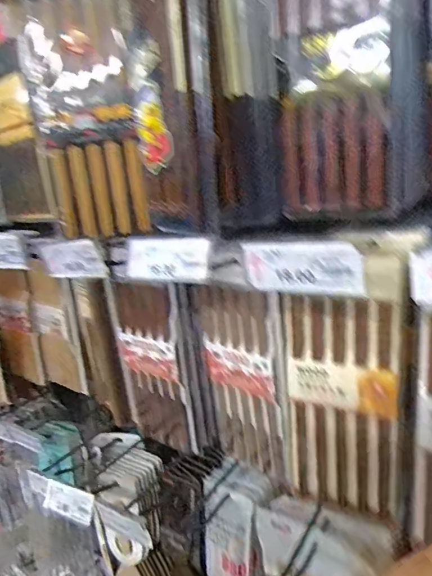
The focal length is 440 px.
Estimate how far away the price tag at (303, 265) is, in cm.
34.8
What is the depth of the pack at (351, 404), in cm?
46.1
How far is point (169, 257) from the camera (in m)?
0.405
